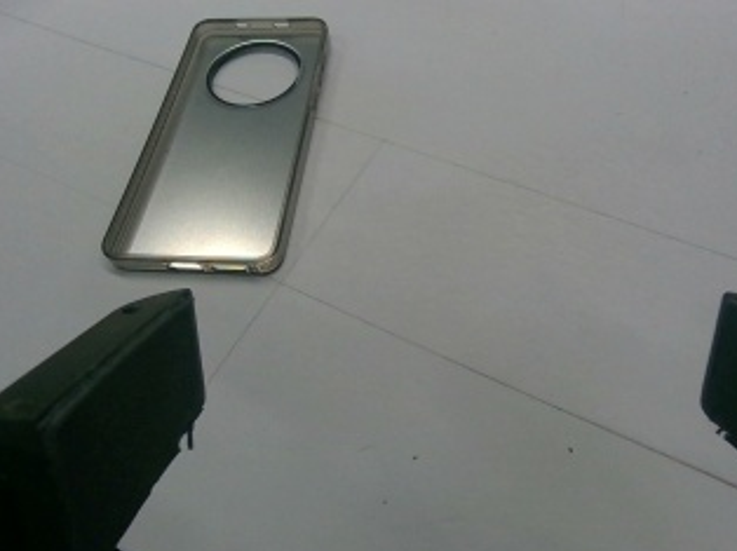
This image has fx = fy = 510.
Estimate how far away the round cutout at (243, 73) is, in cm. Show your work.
Actual size: about 5.2 cm
Endpoints: (210, 73), (299, 73)
Size in pixels = 299 - 210 = 89 px
Distance = focal length * actual size / size in pixels = 510 * 5.2 / 89 = 29.8 cm
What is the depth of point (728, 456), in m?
0.174
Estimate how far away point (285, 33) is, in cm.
30.5
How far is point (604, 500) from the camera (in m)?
0.171
